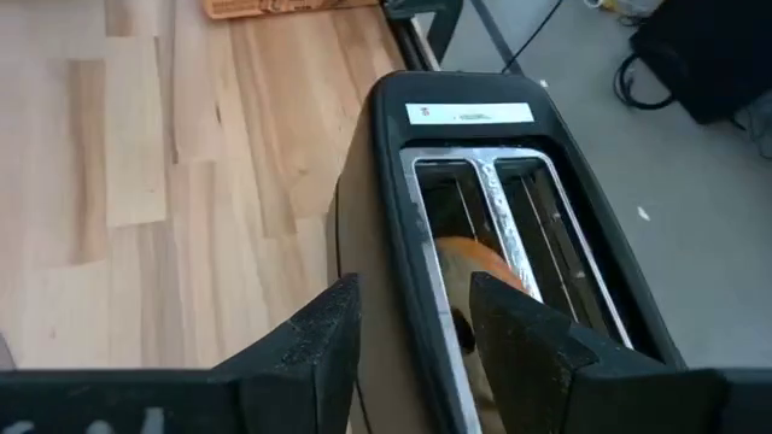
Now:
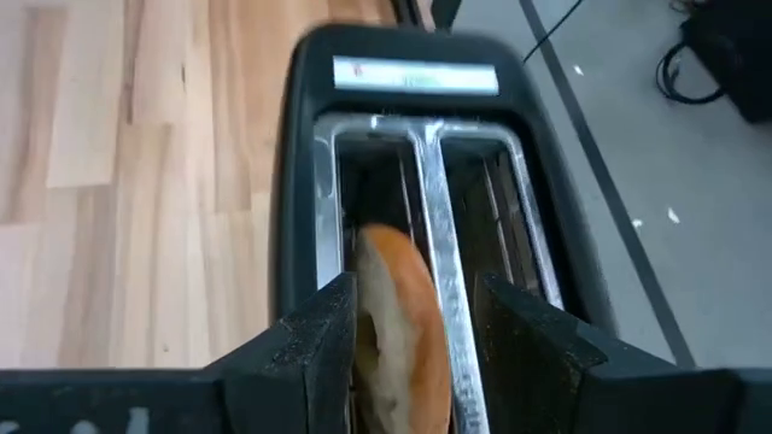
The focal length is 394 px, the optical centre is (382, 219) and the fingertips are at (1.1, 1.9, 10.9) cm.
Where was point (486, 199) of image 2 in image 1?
[529, 209]
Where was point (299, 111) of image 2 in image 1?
[387, 150]
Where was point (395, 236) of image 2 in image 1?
[477, 246]
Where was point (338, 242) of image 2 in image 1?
[437, 255]
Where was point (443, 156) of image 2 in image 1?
[498, 176]
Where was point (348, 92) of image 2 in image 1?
[420, 131]
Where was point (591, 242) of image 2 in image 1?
[625, 237]
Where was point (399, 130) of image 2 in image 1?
[462, 158]
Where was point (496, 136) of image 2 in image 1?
[535, 158]
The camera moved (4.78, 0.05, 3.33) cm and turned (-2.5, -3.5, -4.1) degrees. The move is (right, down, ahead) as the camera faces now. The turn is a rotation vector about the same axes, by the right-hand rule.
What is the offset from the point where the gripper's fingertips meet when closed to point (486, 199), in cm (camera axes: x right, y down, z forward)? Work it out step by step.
Match in image 1: (529, 209)
Lens distortion: small
With the camera's turn undone = (529, 209) rotated by (2.5, 3.5, 4.1) degrees = (558, 203)
Disparity in x = 558 − 486 = 72 px
Pixels from centre = 558 − 382 = 176 px
Depth = (focal length × move right − pixels from centre × move ahead) / disparity = (394 × 4.78 − 176 × 3.33) / 72 = (1883.32 − 586.08) / 72 = 1297.24 / 72 = 18.0 cm
Right of the camera = (x − centre x) × depth / focal length = (486 − 382) × 18.0 / 394 = 4.8 cm
Down from the camera = (y − centre y) × depth / focal length = (199 − 219) × 18.0 / 394 = -0.9 cm
Offset = (right, down, depth) − fingertips = (4.8, -0.9, 18.0) − (1.1, 1.9, 10.9) = (3.7, -2.8, 7.1) cm
Between the fingers? no
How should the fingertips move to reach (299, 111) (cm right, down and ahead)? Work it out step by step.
Match in image 1: (387, 150)
Lens distortion: small
With the camera's turn undone = (387, 150) rotated by (2.5, 3.5, 4.1) degrees = (417, 133)
Disparity in x = 417 − 299 = 118 px
Pixels from centre = 417 − 382 = 35 px
Depth = (focal length × move right − pixels from centre × move ahead) / disparity = (394 × 4.78 − 35 × 3.33) / 118 = (1883.32 − 116.55) / 118 = 1766.77 / 118 = 15.0 cm
Right of the camera = (x − centre x) × depth / focal length = (299 − 382) × 15.0 / 394 = -3.2 cm
Down from the camera = (y − centre y) × depth / focal length = (111 − 219) × 15.0 / 394 = -4.1 cm
Offset = (right, down, depth) − fingertips = (-3.2, -4.1, 15.0) − (1.1, 1.9, 10.9) = (-4.3, -6.0, 4.1) cm
Between the fingers? no
